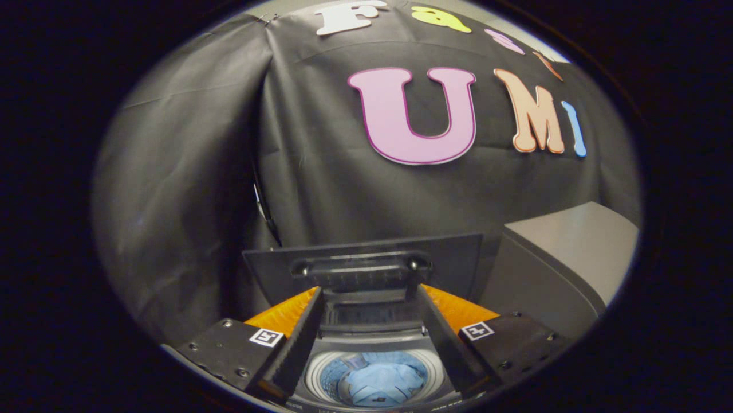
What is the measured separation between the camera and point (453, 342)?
2.37 inches

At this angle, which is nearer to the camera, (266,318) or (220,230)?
(266,318)

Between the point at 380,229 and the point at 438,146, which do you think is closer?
the point at 438,146

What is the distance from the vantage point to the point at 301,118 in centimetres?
39.0

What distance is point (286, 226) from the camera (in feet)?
1.448

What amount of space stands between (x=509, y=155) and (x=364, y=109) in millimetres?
399

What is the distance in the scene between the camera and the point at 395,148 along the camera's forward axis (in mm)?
410

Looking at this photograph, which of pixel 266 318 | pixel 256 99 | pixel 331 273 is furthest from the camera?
pixel 256 99

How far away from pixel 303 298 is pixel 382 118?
0.425 metres

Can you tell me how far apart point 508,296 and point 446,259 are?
5.54 inches

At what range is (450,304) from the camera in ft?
0.337

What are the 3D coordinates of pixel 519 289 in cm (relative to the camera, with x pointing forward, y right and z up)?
(18.0, 20.8, -12.2)

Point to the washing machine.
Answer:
(372, 344)

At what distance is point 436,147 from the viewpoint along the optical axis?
399 millimetres

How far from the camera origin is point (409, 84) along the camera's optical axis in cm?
33.5

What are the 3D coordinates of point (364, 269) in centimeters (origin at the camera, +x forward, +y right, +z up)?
(21.3, -0.8, -7.5)

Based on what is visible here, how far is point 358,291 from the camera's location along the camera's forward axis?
23.0 centimetres

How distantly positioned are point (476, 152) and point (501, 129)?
4.42 inches
